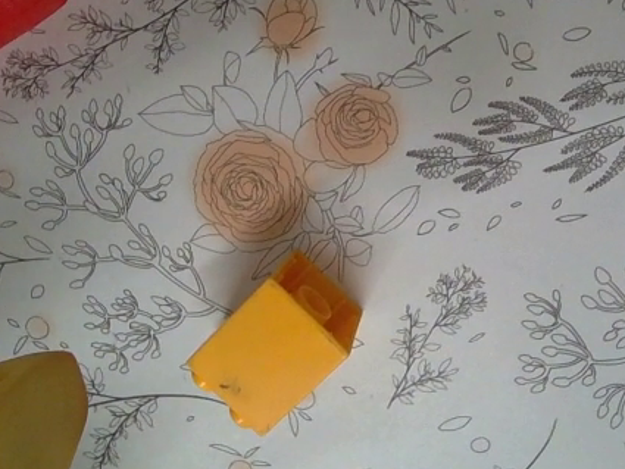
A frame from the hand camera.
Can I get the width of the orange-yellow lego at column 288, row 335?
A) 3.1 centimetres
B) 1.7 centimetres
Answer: A)
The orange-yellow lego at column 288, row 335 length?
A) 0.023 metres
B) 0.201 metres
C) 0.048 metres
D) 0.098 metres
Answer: C)
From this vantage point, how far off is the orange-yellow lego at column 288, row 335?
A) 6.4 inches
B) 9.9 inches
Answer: A)
